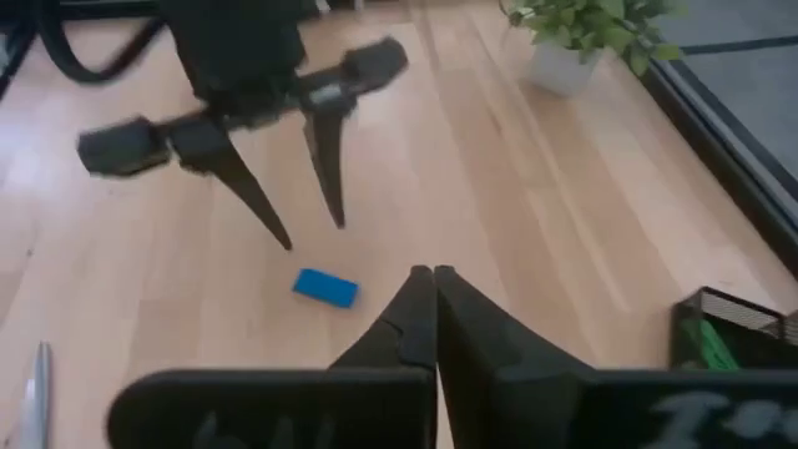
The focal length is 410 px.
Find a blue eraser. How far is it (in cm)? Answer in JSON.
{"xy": [317, 284], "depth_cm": 31.5}
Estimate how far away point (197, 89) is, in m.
0.215
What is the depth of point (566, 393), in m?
0.042
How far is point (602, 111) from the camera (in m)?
0.439
